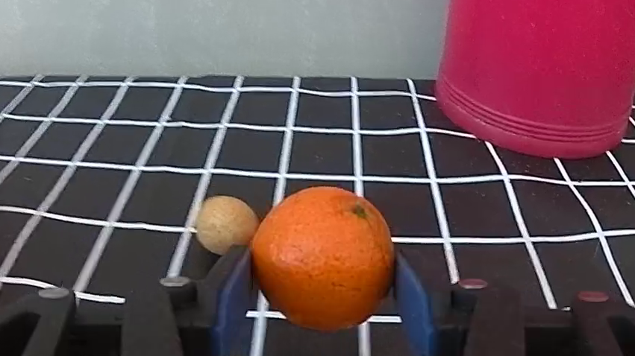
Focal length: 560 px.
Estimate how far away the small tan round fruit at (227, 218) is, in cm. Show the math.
Physical size ≈ 2.5 cm
Edges: (211, 252), (238, 198)
Size in pixels = √((238 - 211)² + (252 - 198)²) = 60 px
Depth = focal length · physical size / size in pixels = 560 · 2.5 / 60 = 23.3 cm
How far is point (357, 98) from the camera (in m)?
0.366
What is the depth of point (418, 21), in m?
0.406
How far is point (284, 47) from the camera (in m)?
0.419
